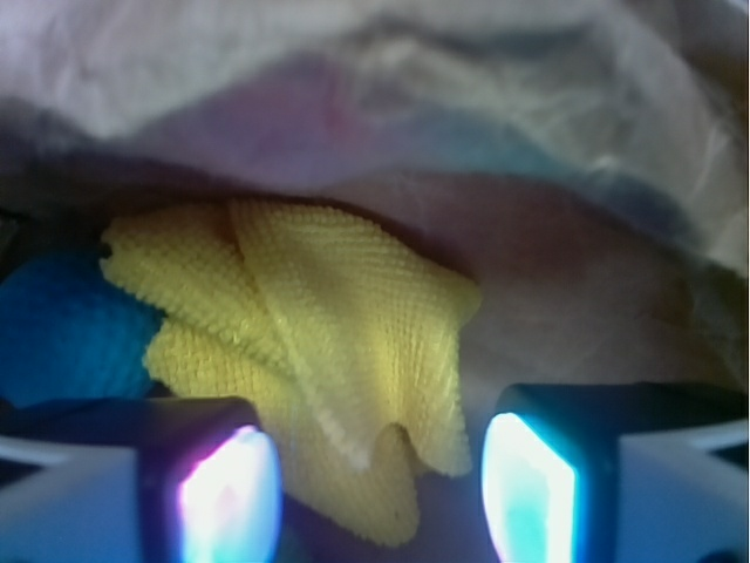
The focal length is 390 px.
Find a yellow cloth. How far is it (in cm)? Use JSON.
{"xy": [302, 311], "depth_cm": 7.0}
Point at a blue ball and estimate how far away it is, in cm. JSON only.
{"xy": [76, 334], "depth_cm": 7.7}
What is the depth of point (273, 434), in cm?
8.3
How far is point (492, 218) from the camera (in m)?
0.077
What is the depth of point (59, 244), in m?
0.087
